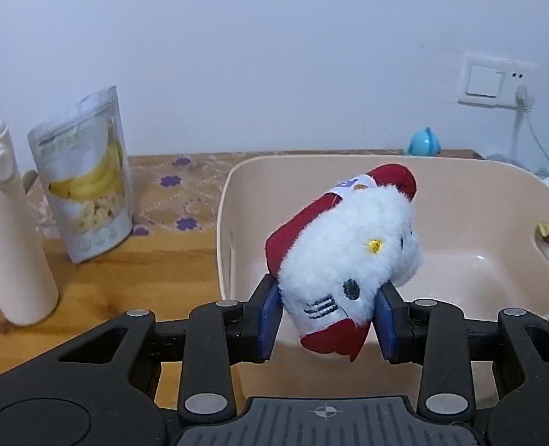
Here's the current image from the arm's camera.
Operator: Find the distance between the spot at x=116, y=329 and the camera. Use a full sentence.
Robot: The estimated depth of the spot at x=116, y=329 from the camera is 3.7 inches.
Operator: Less than 9 inches from the camera: is that where the spot at x=175, y=194 is? Return a boolean.
Robot: false
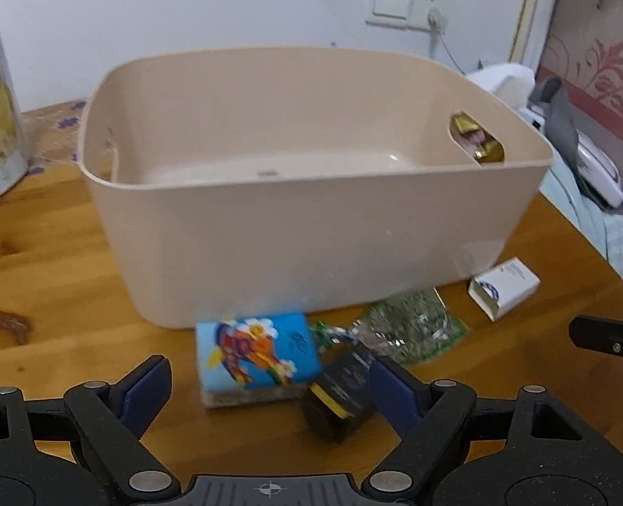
Operator: Find the distance between the spot at x=4, y=369 and the camera. Use a full sentence.
Robot: The estimated depth of the spot at x=4, y=369 from the camera is 7.8 inches.
Operator: Less than 8 inches from the camera: is that where the spot at x=464, y=143 is? Return a boolean.
Robot: false
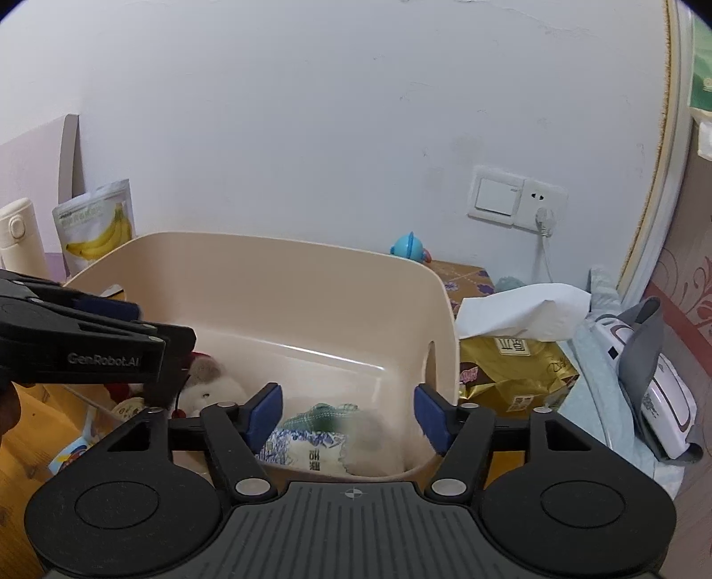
Operator: Find the distance between the spot at x=333, y=128 and the camera. Use a full sentence.
Robot: The estimated depth of the spot at x=333, y=128 from the camera is 18.1 inches.
Operator: Less than 6 inches from the camera: is that where the spot at x=517, y=404 is? Return a boolean.
Robot: false
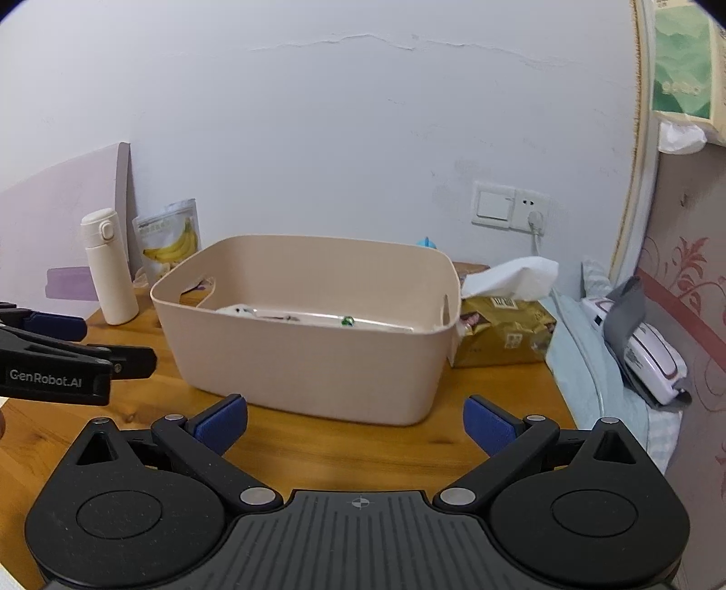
Operator: Find the distance between the spot at x=350, y=452 and the camera. Use a full sentence.
Robot: The estimated depth of the spot at x=350, y=452 from the camera is 11.4 inches.
Operator: Less than 11 inches from the camera: is that where the spot at x=125, y=245 is? Return a boolean.
Robot: false
